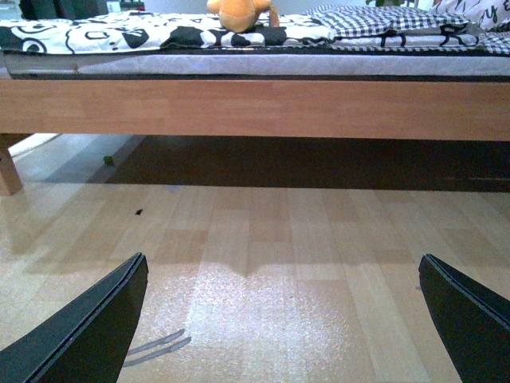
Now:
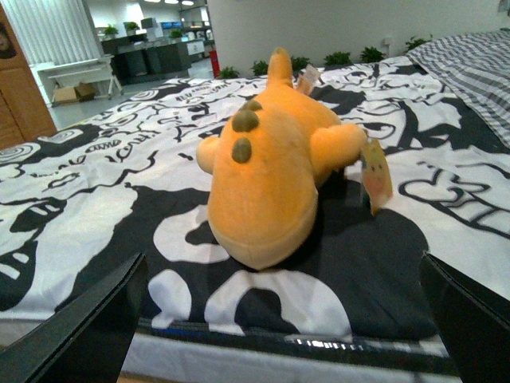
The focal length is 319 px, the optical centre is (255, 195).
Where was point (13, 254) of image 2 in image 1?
out of view
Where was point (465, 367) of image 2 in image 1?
on the gripper
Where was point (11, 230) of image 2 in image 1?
out of view
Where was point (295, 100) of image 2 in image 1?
out of view
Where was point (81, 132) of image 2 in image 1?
out of view
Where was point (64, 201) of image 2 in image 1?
out of view
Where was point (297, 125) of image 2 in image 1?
out of view
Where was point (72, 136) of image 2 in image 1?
out of view
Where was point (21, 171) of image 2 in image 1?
out of view
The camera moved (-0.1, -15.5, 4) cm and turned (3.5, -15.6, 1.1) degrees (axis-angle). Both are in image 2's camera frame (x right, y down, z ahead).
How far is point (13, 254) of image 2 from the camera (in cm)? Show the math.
In image 1: out of view, so can't triangulate
Depth by eye ~ 37.1 cm
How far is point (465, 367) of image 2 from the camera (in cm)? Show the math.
In image 1: it moves with the camera, so can't triangulate
Depth by eye ~ 8.2 cm
